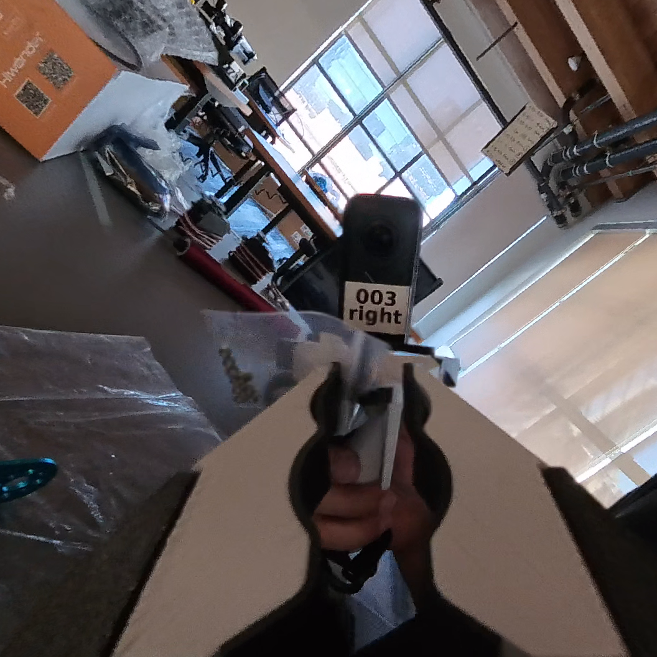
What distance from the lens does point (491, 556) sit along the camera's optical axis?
69 mm

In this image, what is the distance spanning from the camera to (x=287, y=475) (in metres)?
0.090

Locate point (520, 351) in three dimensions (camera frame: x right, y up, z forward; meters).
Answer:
(1.675, -0.235, 4.215)

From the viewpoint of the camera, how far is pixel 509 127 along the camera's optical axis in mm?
2694

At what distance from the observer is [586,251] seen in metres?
4.942

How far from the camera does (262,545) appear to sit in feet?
0.245

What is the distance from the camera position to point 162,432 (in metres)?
0.279

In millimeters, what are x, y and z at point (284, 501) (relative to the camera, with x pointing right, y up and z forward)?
(-7, -31, 84)

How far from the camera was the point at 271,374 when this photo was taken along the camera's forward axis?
14.9cm

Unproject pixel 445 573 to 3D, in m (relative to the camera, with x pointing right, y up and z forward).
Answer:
(0.017, -0.036, 0.067)

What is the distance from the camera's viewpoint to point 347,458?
228mm

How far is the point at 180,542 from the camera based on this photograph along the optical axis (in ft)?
0.252

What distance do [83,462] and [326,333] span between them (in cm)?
13.8
